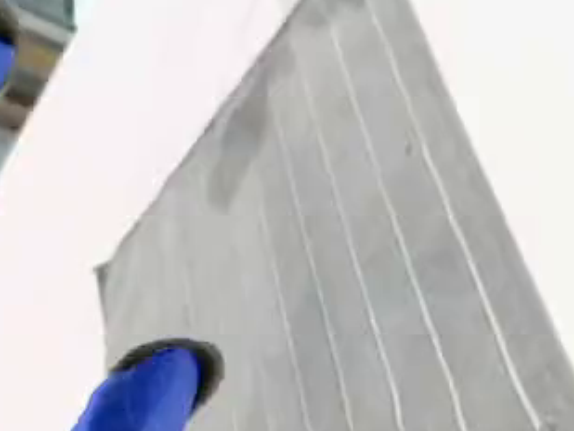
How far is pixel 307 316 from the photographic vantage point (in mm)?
326

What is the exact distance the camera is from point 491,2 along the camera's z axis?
0.305m

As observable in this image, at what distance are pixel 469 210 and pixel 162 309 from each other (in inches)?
7.60

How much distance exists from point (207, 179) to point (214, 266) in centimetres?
5.3

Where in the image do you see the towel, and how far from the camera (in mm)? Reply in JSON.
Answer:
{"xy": [374, 350], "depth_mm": 293}

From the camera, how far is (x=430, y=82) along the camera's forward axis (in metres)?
0.313

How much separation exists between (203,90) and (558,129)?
230 mm

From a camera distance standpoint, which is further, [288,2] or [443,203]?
[288,2]

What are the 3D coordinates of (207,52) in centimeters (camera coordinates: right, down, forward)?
(-4.3, -8.8, 46.1)

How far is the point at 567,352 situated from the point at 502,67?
0.336 feet

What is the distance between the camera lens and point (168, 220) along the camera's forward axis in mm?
443

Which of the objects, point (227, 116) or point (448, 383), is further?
point (227, 116)

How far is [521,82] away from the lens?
11.12 inches

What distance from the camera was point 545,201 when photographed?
26.0cm

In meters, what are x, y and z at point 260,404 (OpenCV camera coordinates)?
(-0.010, 0.076, 0.332)

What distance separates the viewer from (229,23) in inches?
17.66

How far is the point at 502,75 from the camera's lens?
0.290m
